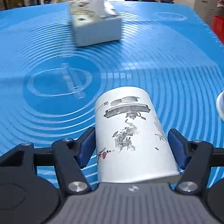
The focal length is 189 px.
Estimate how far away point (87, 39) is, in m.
0.33
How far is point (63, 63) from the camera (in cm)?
29.7
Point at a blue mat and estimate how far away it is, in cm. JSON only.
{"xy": [7, 84], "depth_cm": 25.5}
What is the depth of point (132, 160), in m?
0.10
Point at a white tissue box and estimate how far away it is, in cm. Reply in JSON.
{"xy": [93, 23], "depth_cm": 31.0}
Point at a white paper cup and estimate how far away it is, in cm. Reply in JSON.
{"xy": [131, 137], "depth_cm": 11.5}
